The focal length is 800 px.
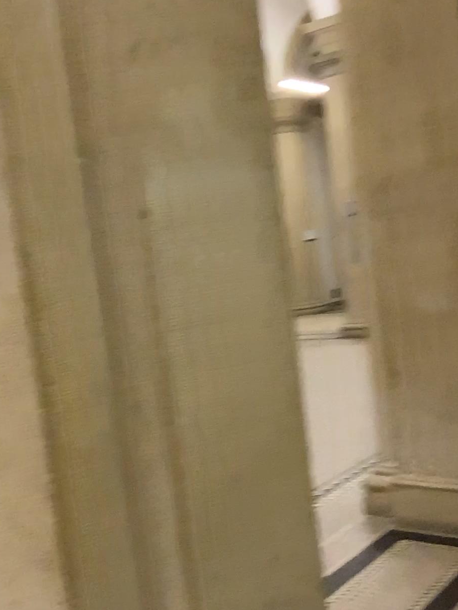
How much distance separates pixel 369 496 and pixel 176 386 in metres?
2.81

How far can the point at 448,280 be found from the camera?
3861mm

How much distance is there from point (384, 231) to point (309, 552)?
224 cm

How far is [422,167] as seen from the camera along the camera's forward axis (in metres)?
3.87

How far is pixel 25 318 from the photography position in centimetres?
167

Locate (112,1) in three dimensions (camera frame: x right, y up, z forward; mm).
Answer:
(-240, 626, 1679)

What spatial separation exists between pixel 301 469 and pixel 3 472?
2.59 ft

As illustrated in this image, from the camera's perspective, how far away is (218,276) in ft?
6.21

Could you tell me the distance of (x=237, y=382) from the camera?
1.93m

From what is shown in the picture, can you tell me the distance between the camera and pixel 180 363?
177 centimetres

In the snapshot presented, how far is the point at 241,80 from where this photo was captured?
78.8 inches

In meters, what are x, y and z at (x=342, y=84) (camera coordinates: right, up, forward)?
(0.58, 1.13, 4.17)

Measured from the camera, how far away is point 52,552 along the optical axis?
171 cm

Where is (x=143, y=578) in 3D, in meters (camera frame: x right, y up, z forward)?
(-0.20, -0.63, 1.81)

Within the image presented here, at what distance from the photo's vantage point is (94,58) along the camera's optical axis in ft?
5.49

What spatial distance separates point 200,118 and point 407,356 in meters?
2.46

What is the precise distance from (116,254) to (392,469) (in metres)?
2.87
